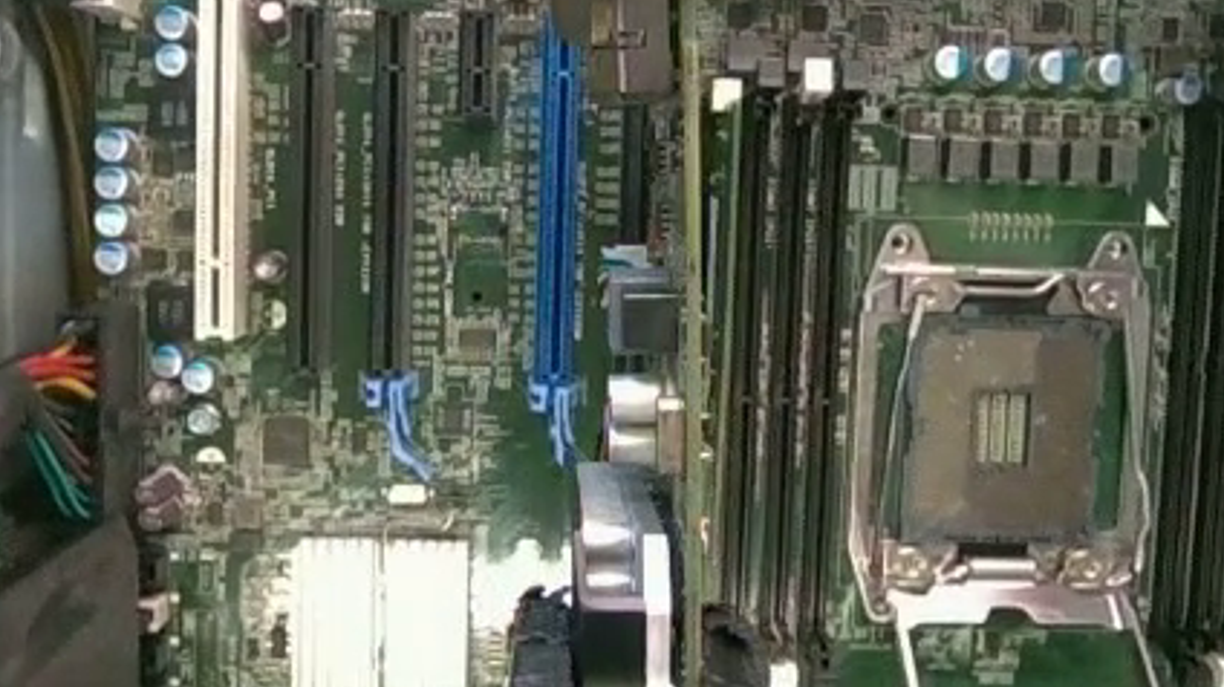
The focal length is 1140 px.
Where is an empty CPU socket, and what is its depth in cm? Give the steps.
Position in the image: (1006, 422)
Edge pixels: (997, 267), (997, 604)
Apparent size = 604 - 267 = 337 px
Real size ≈ 8.6 cm
Distance from the camera = focal length · real size / apparent size = 1140 · 8.6 / 337 = 29.1 cm
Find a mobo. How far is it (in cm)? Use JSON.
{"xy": [492, 310], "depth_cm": 28.6}
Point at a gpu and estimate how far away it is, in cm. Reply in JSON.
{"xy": [624, 570], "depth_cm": 13.4}
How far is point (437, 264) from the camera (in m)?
0.28
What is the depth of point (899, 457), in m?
0.29
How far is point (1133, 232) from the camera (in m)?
0.29
